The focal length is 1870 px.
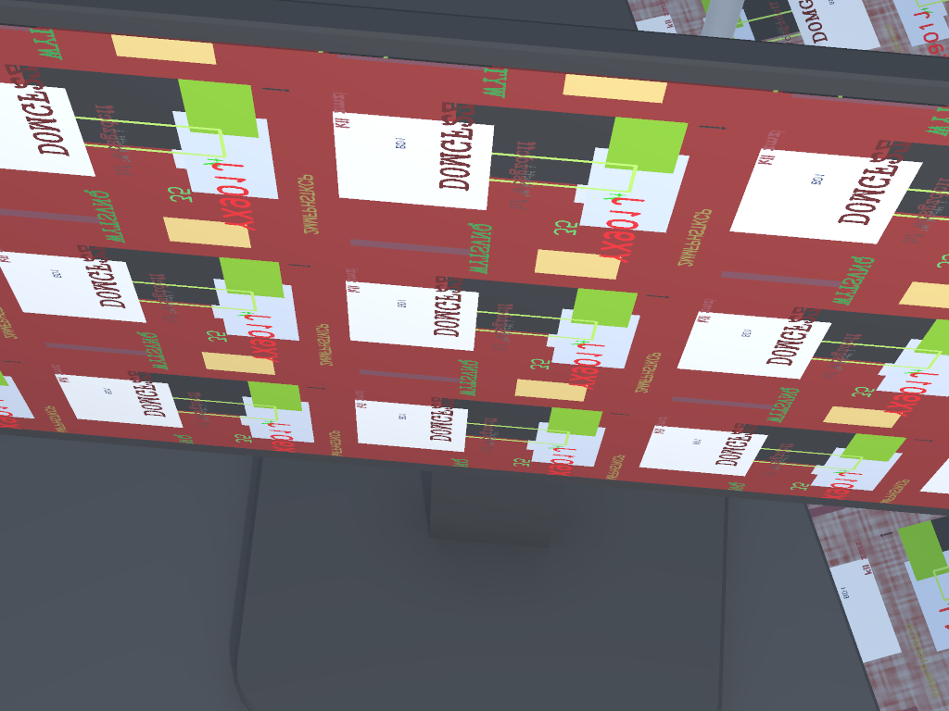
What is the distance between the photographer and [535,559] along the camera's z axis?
859mm

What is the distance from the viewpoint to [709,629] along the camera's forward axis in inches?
33.49

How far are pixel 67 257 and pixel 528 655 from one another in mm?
358

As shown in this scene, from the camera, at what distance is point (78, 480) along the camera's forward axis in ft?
2.87

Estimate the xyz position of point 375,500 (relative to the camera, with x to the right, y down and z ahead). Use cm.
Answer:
(-4.6, 6.7, 86.7)

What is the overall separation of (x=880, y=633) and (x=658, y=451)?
1.11m

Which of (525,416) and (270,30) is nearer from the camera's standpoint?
(270,30)

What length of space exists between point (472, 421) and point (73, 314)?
15.0cm

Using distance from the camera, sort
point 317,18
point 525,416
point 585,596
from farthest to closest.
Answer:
point 585,596, point 525,416, point 317,18

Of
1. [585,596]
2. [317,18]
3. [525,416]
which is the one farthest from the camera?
[585,596]

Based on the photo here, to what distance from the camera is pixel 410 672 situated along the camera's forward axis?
83.9 cm

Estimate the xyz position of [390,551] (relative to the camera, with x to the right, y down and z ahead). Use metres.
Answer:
(-0.038, 0.090, 0.859)

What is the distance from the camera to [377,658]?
0.84 m

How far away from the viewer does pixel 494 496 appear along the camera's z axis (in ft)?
2.60

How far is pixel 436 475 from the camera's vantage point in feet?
2.53

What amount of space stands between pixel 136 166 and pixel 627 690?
42.5cm

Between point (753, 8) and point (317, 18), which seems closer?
point (317, 18)

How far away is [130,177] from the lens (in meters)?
0.51

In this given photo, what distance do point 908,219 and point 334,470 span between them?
16.86 inches

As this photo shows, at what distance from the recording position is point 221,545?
867 mm

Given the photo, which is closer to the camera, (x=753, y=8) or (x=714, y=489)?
(x=714, y=489)

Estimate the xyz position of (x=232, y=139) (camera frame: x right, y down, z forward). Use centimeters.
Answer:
(-6.2, -5.6, 48.1)

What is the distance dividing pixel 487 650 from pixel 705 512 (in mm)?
121
